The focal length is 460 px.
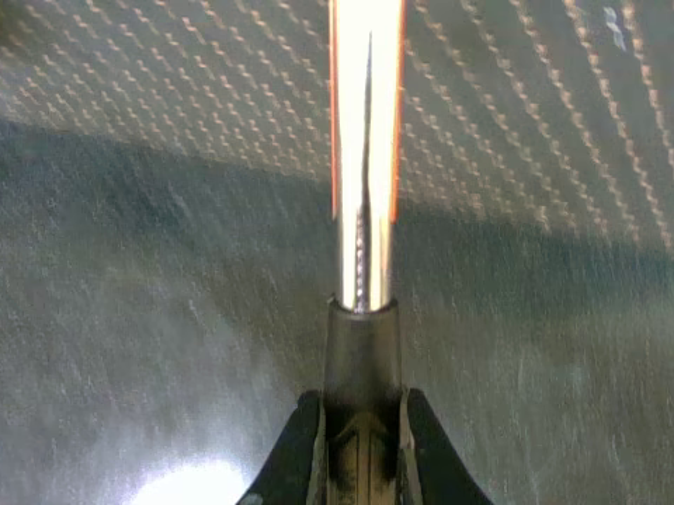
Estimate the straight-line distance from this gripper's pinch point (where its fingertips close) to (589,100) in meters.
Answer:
0.241

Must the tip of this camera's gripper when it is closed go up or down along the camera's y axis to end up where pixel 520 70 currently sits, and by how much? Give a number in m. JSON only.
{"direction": "up", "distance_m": 0.131}

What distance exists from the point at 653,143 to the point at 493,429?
0.210 m

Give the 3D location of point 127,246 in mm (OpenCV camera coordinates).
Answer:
(-153, -5, 344)

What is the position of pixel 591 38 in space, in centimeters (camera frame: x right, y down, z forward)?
(12.6, -10.6, 22.1)

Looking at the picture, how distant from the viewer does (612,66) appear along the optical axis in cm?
23.3

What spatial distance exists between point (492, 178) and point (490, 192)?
0.015 metres

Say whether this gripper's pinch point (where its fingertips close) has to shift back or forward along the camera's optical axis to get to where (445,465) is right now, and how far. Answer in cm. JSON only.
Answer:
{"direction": "back", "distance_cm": 3.2}

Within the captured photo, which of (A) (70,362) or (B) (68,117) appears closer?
(A) (70,362)

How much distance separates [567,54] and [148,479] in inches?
13.63

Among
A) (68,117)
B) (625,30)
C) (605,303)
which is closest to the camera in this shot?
(625,30)

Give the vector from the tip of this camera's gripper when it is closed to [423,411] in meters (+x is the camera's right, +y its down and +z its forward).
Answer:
(0.011, -0.002, -0.014)

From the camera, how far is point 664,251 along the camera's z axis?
32.5cm

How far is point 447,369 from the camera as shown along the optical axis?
317mm

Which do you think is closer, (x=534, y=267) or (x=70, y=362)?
(x=70, y=362)

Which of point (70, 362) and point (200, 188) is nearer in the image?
point (70, 362)

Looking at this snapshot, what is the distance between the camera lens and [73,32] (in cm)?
28.1

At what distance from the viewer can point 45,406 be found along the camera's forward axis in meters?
0.305

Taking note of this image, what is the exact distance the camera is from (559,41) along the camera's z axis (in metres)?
0.226

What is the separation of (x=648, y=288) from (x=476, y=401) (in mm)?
164

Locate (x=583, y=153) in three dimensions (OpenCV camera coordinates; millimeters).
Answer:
(163, -65, 295)

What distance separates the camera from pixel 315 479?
0.218ft

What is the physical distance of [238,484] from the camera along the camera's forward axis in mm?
291

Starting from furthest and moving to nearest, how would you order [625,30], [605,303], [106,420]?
[605,303] → [106,420] → [625,30]

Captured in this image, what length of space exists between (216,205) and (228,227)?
0.021 metres

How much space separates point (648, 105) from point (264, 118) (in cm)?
23.7

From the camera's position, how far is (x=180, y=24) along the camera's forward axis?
0.260 metres
